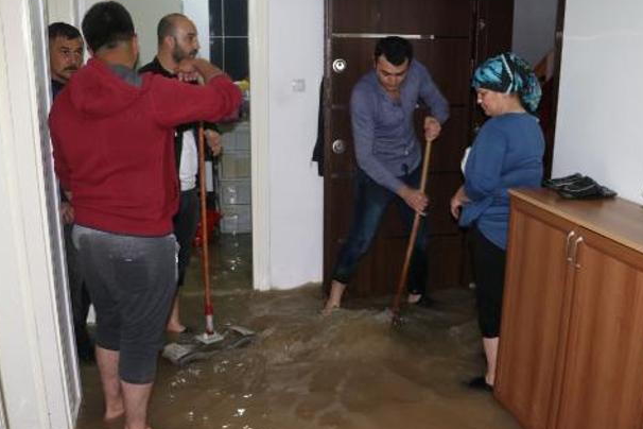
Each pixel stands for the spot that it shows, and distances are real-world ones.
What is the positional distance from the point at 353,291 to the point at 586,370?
6.50 ft

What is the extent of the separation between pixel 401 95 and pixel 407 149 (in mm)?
302

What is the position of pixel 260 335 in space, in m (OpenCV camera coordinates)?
(-0.32, 0.63, 3.41)

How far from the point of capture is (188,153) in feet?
10.1

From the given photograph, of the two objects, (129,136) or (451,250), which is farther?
(451,250)

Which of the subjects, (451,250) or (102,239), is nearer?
(102,239)

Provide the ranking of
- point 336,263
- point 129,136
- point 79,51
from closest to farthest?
point 129,136 < point 79,51 < point 336,263

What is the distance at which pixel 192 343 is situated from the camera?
323cm

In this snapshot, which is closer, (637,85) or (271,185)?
(637,85)

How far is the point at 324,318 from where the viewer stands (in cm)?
362

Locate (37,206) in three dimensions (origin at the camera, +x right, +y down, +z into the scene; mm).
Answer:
(-970, -27, 2263)

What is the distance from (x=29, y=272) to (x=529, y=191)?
1839 mm

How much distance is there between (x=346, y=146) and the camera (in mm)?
3755

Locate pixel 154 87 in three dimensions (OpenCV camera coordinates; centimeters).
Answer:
(-52, -40, 207)

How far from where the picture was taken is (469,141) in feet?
12.9

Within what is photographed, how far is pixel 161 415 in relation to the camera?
2697mm

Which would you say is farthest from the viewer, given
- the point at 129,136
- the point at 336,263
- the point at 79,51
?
the point at 336,263

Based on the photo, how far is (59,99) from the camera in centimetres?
224

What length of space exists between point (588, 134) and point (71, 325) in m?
2.28

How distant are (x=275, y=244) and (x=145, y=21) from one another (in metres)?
1.65

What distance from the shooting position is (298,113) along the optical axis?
12.5ft

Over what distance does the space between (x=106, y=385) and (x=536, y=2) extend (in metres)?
3.97

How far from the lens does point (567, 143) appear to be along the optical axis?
2937mm
